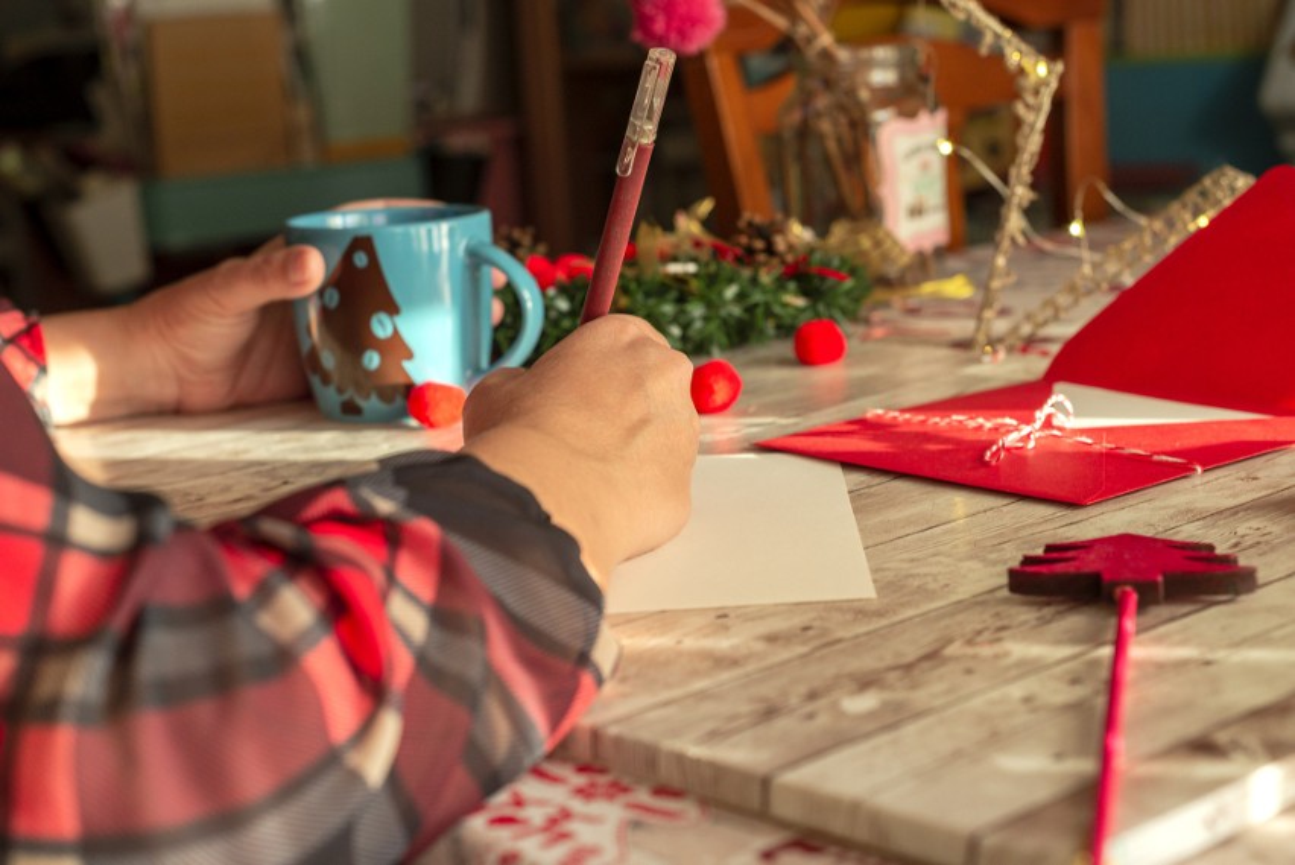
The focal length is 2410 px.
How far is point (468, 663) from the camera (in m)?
0.76
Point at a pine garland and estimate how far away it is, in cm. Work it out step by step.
Position in the image: (712, 292)
Edges: (505, 307), (870, 280)
Span in the image = sqrt((870 - 505)**2 + (307 - 280)**2) = 366 px
Physical span ~ 19.1 cm
Distance from the camera = focal length * physical span / span in the image = 2410 * 19.1 / 366 = 125.8 cm
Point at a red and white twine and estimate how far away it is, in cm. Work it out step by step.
Position in the image: (1026, 434)
Edges: (868, 412), (1203, 467)
Span in the image = sqrt((1203 - 868)**2 + (467 - 412)**2) = 339 px
Physical span ~ 14.4 cm
Distance from the camera = focal length * physical span / span in the image = 2410 * 14.4 / 339 = 102.4 cm
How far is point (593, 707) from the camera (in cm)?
78.0
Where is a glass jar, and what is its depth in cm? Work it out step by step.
Position in the image: (864, 140)
Edges: (856, 46), (870, 219)
Span in the image = sqrt((870 - 856)**2 + (219 - 46)**2) = 174 px
Physical span ~ 10.3 cm
Distance from the camera = focal length * physical span / span in the image = 2410 * 10.3 / 174 = 142.7 cm
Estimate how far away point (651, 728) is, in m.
0.76
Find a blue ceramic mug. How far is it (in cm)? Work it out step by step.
Position in the image: (403, 306)
Edges: (303, 348), (516, 260)
Span in the image = sqrt((516 - 303)**2 + (348 - 260)**2) = 230 px
Physical span ~ 10.7 cm
Distance from the camera = focal length * physical span / span in the image = 2410 * 10.7 / 230 = 112.1 cm
